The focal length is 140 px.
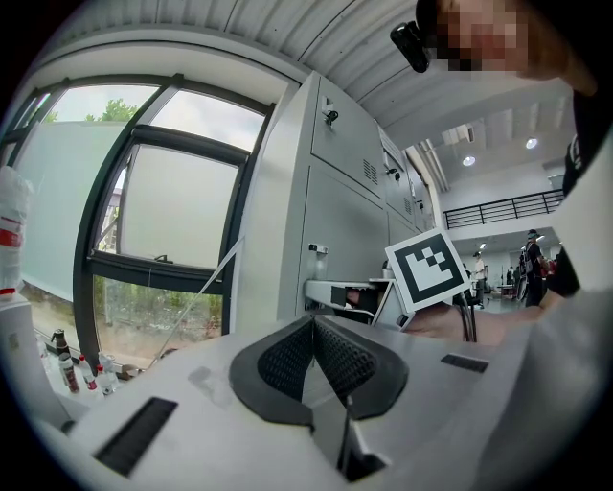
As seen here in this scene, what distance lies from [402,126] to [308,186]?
6.281ft

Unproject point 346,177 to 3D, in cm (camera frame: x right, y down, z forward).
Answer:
(8.6, -15.3, 30.6)

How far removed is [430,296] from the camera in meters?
0.098

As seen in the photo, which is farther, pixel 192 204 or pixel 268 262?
pixel 192 204

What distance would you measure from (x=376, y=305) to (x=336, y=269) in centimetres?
11.9

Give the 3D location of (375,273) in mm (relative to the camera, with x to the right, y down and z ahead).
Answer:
(164, 70, 331)

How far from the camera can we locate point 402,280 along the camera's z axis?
4.53 inches

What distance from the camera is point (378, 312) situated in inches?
4.67

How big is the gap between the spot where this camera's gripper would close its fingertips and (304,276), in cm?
11.0

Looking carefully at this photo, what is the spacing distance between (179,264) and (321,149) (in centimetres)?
93.4

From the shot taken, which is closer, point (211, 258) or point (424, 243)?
point (424, 243)

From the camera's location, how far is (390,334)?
71 millimetres

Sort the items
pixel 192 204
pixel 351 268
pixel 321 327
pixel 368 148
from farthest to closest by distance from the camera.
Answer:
pixel 192 204
pixel 368 148
pixel 351 268
pixel 321 327

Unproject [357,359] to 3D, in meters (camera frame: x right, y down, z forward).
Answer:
(0.026, 0.060, 0.063)

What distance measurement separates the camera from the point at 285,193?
0.235 meters

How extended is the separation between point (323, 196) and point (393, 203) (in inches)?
12.51

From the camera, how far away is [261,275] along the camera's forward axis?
275 mm

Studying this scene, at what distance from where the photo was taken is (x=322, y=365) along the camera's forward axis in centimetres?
8.8

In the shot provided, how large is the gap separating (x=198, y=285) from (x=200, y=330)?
37.0 cm

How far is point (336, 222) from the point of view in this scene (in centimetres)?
27.1

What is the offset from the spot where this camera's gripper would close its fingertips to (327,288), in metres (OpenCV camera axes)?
(0.016, 0.001, 0.068)

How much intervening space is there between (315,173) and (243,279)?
1.237 feet

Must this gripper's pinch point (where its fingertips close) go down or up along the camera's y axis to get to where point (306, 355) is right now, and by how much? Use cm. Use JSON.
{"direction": "down", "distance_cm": 2.8}

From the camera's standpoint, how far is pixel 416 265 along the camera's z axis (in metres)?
0.114

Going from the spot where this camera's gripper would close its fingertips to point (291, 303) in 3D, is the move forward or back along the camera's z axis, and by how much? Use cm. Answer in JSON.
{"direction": "forward", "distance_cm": 9.2}

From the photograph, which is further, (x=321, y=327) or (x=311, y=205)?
(x=311, y=205)

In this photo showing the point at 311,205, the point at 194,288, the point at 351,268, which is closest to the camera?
the point at 311,205
